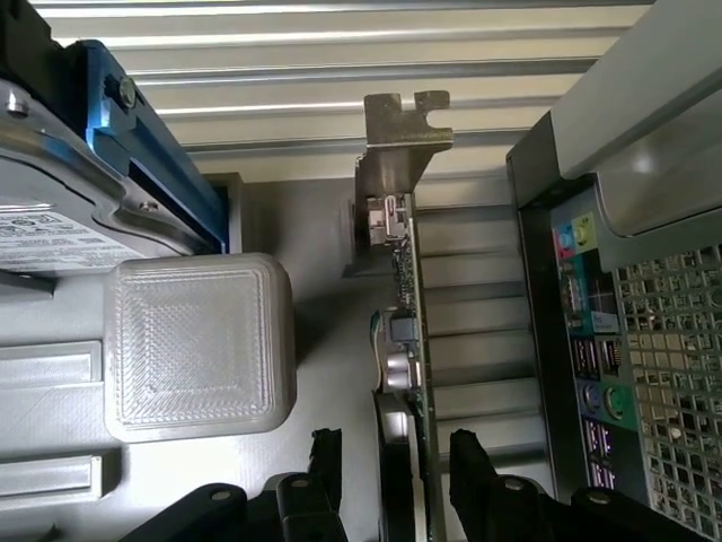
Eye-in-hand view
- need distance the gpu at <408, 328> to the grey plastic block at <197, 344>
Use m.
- 0.079 metres
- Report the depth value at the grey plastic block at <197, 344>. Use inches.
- 2.6 inches
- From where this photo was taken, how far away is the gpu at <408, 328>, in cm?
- 13.6 centimetres
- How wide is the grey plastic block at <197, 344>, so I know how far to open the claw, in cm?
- 2.9 centimetres
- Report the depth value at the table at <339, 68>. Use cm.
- 23.4 centimetres
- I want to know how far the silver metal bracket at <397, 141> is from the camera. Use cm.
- 9.7 centimetres
